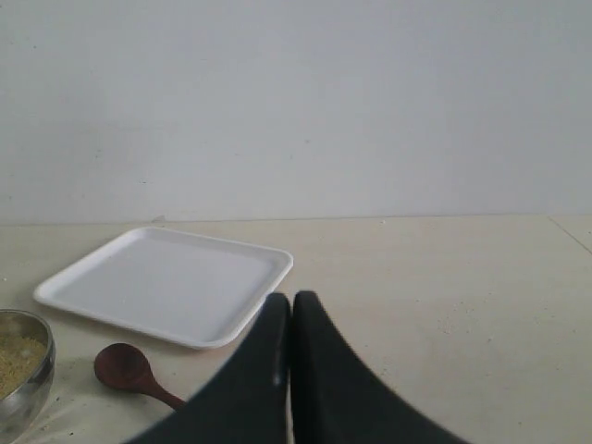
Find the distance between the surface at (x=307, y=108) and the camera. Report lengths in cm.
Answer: 63.8
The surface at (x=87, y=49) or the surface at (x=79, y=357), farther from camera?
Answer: surface at (x=87, y=49)
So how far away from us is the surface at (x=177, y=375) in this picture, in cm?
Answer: 41.1
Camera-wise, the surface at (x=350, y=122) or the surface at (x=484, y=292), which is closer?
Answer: surface at (x=484, y=292)
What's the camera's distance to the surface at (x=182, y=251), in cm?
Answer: 61.6
